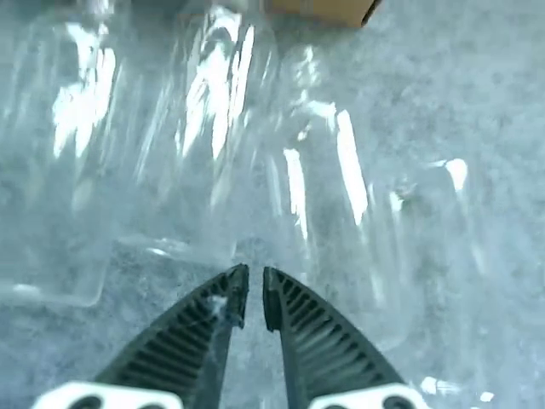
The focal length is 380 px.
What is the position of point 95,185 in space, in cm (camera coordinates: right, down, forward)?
(-7.3, -0.8, 15.1)

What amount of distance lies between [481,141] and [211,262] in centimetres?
14.3

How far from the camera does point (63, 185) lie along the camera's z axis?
5.84 inches

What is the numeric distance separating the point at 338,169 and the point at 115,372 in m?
0.12

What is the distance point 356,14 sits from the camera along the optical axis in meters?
0.18

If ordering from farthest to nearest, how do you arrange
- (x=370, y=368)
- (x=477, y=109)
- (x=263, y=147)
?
(x=477, y=109) → (x=263, y=147) → (x=370, y=368)

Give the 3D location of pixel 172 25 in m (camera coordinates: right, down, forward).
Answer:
(-0.048, -0.078, 0.168)

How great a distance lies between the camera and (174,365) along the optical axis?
0.277 feet

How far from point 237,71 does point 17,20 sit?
9.0 cm

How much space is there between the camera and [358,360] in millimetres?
87

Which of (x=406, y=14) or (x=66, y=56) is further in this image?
(x=406, y=14)

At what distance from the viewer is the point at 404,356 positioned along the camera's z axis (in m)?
0.17

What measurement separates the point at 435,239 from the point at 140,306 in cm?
13.0

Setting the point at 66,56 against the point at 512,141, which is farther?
the point at 512,141

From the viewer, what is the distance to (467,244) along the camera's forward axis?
180 millimetres

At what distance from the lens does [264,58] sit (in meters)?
0.17

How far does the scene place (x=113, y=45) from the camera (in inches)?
6.34
